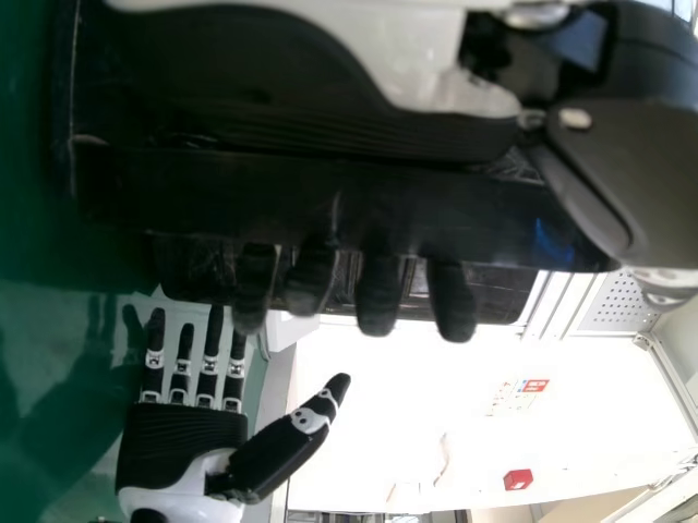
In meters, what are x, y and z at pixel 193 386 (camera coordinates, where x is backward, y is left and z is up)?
(-0.268, 0.112, -0.095)

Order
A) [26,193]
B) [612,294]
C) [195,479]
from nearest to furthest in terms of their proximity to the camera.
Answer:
[26,193] → [195,479] → [612,294]

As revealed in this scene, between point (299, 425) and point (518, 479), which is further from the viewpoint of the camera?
point (518, 479)

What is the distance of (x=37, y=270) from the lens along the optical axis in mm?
146

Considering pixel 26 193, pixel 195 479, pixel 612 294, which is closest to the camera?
pixel 26 193

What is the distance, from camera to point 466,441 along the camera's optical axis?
922mm

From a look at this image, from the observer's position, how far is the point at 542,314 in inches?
29.19

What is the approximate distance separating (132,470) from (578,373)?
0.900 m

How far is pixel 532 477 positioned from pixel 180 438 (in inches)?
37.10

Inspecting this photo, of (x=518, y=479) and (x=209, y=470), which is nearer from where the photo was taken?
(x=209, y=470)

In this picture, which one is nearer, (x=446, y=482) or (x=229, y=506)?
(x=229, y=506)

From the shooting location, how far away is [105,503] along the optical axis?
21.6cm

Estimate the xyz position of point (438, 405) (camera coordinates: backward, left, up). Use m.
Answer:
(-0.897, -0.182, -0.352)

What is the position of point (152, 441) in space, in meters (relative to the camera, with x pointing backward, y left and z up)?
(-0.210, 0.117, -0.111)

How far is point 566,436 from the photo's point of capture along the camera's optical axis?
930mm

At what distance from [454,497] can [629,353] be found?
515 mm

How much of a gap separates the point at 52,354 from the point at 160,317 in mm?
104

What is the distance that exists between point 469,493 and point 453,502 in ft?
0.146

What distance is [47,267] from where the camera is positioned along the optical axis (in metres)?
0.153

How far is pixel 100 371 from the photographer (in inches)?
8.25

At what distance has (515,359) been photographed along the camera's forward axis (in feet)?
2.682

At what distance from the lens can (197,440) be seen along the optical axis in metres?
0.223

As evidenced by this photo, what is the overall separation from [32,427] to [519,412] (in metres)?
0.974
